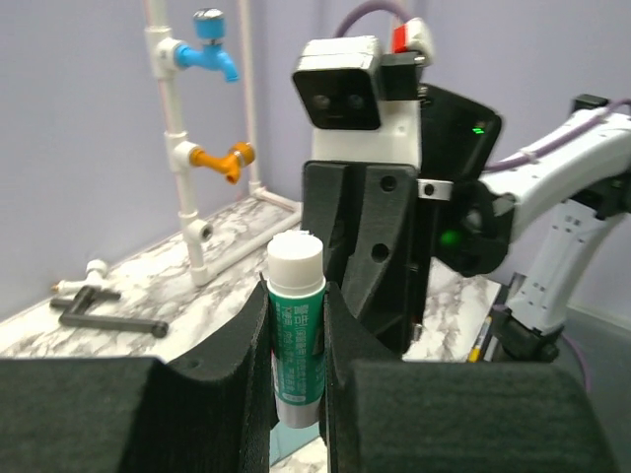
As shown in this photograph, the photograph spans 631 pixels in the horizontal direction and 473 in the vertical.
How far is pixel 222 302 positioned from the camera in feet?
2.516

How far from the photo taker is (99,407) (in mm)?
31

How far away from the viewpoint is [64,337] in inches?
26.34

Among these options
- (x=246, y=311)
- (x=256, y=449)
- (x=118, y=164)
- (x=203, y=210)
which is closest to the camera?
(x=256, y=449)

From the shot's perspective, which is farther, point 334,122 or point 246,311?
point 334,122

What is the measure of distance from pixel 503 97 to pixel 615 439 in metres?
0.600

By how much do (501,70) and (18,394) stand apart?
84.1 centimetres

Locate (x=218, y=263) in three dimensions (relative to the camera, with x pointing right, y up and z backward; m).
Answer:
(-0.214, -0.048, -0.823)

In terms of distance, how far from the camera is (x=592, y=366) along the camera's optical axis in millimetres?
684

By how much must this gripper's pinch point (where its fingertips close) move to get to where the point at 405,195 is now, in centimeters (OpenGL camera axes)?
(4.7, 4.0, -2.8)

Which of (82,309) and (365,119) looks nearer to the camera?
(365,119)

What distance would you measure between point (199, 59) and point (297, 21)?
19.15 inches

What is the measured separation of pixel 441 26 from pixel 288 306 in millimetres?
790

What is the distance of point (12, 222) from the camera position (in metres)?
0.650

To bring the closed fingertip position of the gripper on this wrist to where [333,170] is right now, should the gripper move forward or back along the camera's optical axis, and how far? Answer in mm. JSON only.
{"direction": "forward", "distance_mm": 43}

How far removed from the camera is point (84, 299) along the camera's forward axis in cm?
72.0

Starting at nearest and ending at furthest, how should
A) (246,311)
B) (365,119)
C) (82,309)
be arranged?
(246,311), (365,119), (82,309)

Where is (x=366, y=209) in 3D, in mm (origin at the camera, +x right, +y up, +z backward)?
(22, 15, -183)

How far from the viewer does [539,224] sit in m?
0.806

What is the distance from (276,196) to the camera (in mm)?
1096

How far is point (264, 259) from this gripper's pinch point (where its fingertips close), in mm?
750

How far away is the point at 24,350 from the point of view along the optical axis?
64.3cm

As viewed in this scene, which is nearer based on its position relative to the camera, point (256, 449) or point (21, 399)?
point (21, 399)

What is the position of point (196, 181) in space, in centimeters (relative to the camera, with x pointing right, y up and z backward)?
(-30.6, 14.9, -96.5)

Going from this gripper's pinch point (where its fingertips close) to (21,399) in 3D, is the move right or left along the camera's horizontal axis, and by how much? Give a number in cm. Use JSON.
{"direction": "left", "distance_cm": 1.7}

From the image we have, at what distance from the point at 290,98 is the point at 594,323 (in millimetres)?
865

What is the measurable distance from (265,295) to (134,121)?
77.2 centimetres
